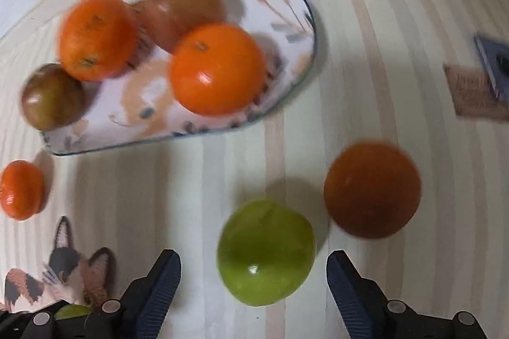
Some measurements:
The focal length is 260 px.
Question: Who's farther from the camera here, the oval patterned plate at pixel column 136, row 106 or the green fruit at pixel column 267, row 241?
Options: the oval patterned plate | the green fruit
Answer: the oval patterned plate

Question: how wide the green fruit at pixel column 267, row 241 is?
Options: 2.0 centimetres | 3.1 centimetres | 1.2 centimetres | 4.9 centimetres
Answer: 4.9 centimetres

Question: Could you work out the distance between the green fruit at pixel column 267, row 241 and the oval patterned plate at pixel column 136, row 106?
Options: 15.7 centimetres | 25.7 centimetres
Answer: 15.7 centimetres

